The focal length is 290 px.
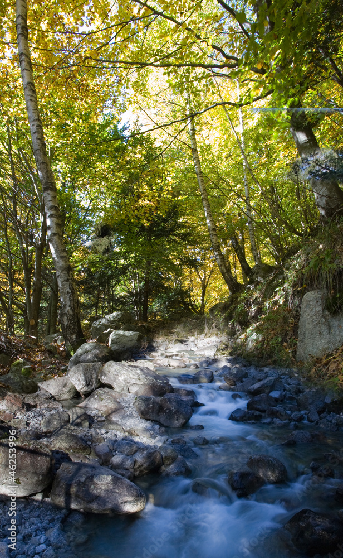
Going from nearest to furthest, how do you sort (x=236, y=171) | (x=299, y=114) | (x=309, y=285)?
(x=299, y=114)
(x=309, y=285)
(x=236, y=171)

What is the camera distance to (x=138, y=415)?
4.63 m

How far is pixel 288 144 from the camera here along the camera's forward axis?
26.2ft

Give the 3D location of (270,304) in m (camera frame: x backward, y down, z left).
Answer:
(-7.38, 0.64, -2.51)

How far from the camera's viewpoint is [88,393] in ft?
17.3

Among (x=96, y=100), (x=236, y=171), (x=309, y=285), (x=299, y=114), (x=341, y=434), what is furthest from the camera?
(x=236, y=171)

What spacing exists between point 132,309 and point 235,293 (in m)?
8.01

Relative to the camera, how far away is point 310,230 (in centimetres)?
709

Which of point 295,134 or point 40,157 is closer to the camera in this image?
point 295,134

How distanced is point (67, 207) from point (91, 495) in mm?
12466

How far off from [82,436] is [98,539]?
4.79 ft

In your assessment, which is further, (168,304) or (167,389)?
(168,304)

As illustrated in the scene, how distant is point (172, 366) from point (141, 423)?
3738 mm

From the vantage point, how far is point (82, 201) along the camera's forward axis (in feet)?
46.2

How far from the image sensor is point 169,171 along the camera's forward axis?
9984 mm

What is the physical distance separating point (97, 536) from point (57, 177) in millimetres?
12635

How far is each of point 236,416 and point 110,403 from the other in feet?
6.78

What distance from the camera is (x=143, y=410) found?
4602mm

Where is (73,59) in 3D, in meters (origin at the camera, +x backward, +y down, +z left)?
(-7.73, -5.80, 2.60)

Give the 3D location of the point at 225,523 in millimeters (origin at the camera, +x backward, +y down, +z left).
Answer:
(-2885, 2404, -530)

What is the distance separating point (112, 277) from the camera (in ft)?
43.3

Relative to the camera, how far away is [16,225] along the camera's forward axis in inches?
395

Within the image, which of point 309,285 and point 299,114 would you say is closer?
point 299,114
